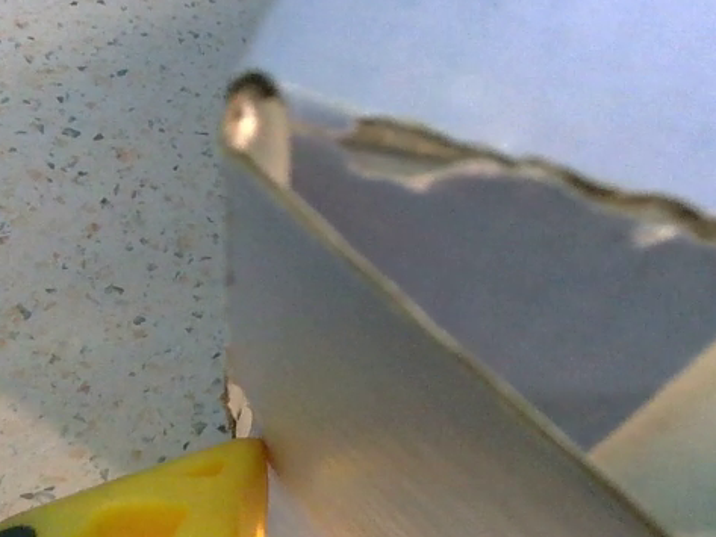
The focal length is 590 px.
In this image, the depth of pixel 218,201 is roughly 173 millimetres.
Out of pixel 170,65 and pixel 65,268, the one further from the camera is pixel 170,65.
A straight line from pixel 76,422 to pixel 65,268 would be 40 millimetres long.
